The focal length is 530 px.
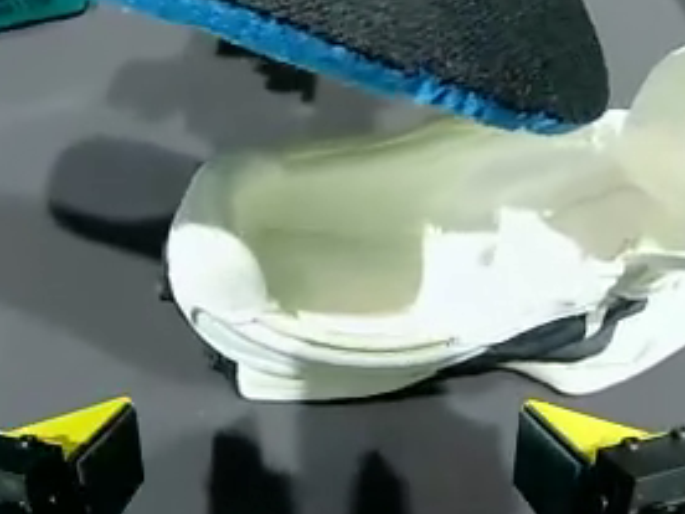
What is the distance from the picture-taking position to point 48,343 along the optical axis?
233 mm

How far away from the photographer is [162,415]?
22.6cm

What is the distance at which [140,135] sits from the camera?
27.4cm

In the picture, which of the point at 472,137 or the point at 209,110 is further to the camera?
the point at 209,110

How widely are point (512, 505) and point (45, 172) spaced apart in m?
0.300

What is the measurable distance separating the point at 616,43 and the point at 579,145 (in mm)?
209

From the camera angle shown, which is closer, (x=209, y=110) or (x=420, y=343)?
(x=420, y=343)

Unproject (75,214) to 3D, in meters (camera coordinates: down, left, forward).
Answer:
(-0.021, 0.143, 0.257)

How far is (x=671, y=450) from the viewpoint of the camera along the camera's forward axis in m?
0.068

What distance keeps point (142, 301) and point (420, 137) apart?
15.6 cm

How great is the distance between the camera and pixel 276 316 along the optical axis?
0.150 metres

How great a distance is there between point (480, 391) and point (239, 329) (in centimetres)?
13.4

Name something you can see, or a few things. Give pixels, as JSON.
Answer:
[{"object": "shoe", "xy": [492, 252]}]

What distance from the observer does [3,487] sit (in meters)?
0.056

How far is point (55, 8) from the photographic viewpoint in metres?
0.294

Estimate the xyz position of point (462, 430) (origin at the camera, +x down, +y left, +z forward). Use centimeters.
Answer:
(8.1, -5.5, 22.9)

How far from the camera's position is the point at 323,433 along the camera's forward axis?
22.7 centimetres
